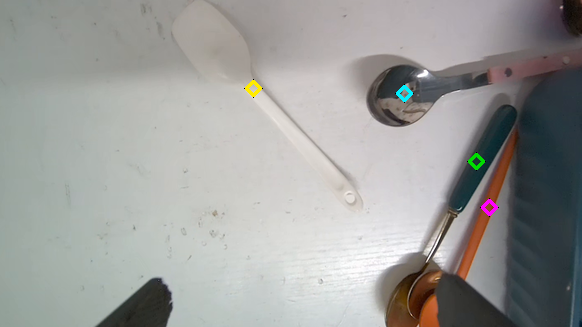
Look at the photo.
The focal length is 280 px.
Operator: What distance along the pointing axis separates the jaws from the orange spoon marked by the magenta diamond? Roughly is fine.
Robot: 11cm
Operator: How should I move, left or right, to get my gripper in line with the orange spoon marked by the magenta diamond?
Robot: right
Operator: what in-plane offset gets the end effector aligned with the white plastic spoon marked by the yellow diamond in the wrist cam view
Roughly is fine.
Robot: left 4cm, then up 2cm
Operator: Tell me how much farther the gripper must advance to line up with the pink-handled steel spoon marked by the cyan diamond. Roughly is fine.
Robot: 11cm
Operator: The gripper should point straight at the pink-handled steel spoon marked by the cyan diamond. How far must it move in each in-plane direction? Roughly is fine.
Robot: right 6cm, then up 3cm
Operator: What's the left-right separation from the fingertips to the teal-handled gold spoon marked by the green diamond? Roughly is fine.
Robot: right 13cm
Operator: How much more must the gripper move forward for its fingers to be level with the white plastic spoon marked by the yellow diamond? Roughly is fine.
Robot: 13cm
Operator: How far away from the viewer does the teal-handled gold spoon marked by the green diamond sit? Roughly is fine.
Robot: 21cm
